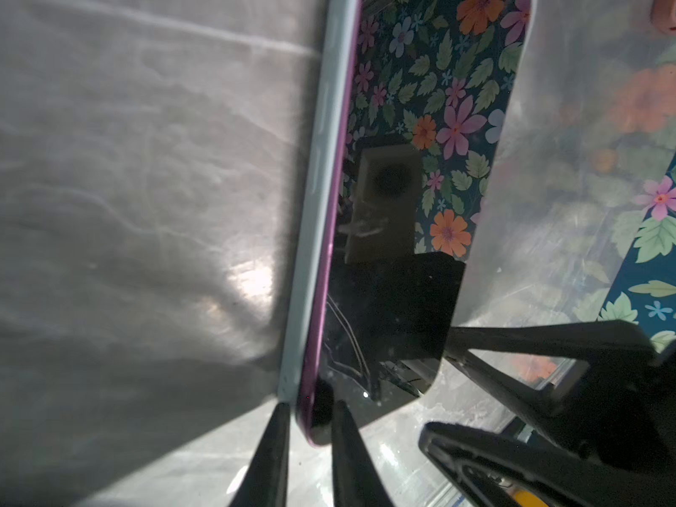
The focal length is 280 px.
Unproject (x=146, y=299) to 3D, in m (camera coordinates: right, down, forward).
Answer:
(-0.045, 0.010, 0.063)

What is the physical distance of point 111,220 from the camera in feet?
0.177

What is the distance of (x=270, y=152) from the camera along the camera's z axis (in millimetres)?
70

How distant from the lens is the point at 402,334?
0.109 meters

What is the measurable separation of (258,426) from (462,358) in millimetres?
109

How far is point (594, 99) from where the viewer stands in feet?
0.626

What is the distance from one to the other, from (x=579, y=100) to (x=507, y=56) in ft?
0.451

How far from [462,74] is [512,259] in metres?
0.147

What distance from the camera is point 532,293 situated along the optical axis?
0.834 feet

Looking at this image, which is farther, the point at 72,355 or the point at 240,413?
the point at 240,413

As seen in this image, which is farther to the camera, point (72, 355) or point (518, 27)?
point (518, 27)

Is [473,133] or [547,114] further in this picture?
[547,114]

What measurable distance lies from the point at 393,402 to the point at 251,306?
2.82 inches

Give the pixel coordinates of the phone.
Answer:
(390, 281)

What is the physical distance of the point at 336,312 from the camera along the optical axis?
0.302 feet

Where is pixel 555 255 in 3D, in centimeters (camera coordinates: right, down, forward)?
(18.3, 0.2, 25.7)

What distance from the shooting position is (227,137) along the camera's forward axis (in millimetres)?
63

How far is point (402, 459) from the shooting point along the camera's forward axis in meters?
0.200
